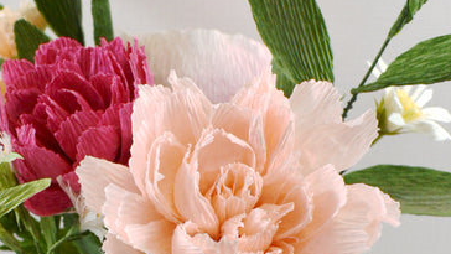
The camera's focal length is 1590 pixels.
Prompt: How far back from the lens is the green flower stem located at (366, 77)? A rough figure will do.
Response: 0.62 meters

